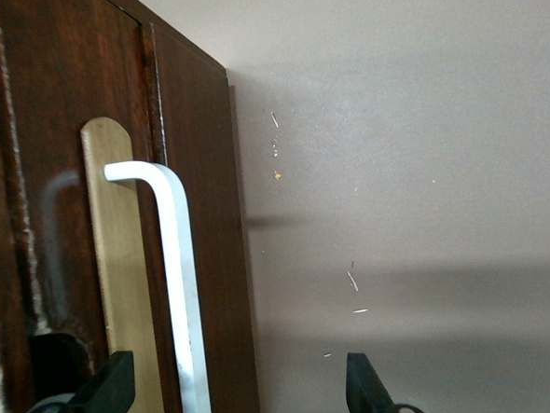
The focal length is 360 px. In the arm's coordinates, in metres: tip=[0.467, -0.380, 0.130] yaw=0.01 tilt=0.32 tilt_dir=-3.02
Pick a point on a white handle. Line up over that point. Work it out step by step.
White handle: pixel (180, 304)
Spot straight below the gripper: (304, 280)
Error right in the picture ≈ -0.019 m
Error up in the picture ≈ 0.031 m (as if seen from straight overhead; perspective puts the point's pixel below the landing spot)
Picture right, in the arm's axes = (cos(yaw), sin(yaw)) = (cos(0.01), sin(0.01)) = (1.000, 0.010)
Picture up, in the arm's axes = (-sin(yaw), cos(yaw)) = (-0.010, 1.000)
Move = error right × picture right + error up × picture up = -0.019 × (1.000, 0.010) + 0.031 × (-0.010, 1.000) = (-0.019, 0.031) m
Target = tip + move = (0.467, -0.380) + (-0.019, 0.031) = (0.448, -0.349) m
Length of the move = √((-0.019)² + 0.031²) = 0.036 m
Already lined up (within 0.02 m)? 0.036 ≥ 0.02, so no
